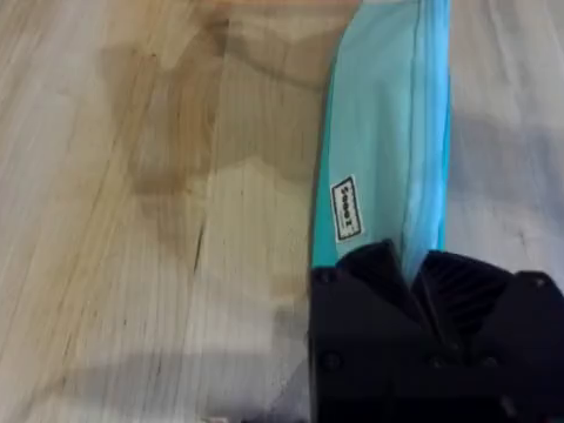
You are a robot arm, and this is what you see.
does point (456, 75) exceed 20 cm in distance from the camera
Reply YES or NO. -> YES.
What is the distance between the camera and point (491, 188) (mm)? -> Approximately 292 mm.
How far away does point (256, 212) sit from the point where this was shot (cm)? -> 27.3 cm, roughly.
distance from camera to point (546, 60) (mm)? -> Somewhere near 351 mm.
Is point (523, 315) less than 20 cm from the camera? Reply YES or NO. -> YES.
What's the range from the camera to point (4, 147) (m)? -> Approximately 0.281 m.
